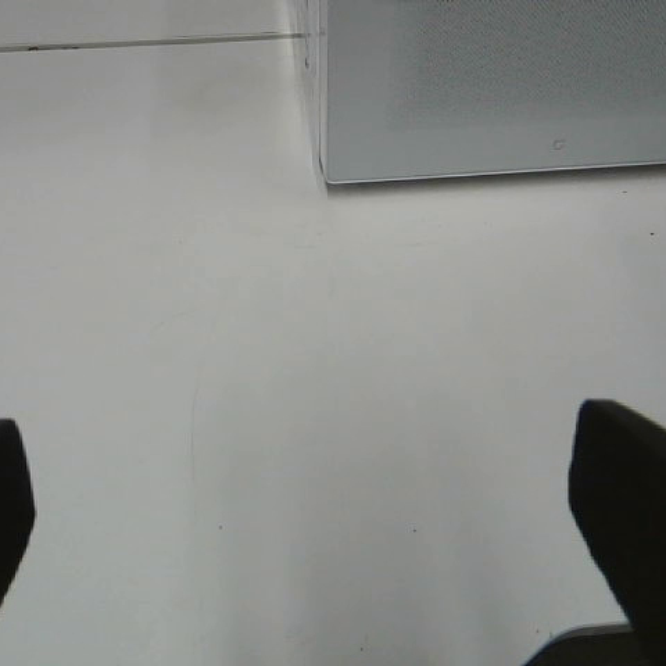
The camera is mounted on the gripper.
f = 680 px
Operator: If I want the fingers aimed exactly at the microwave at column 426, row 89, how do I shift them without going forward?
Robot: 3.5 inches to the right, 1.7 inches up
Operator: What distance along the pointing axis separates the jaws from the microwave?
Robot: 15.2 inches
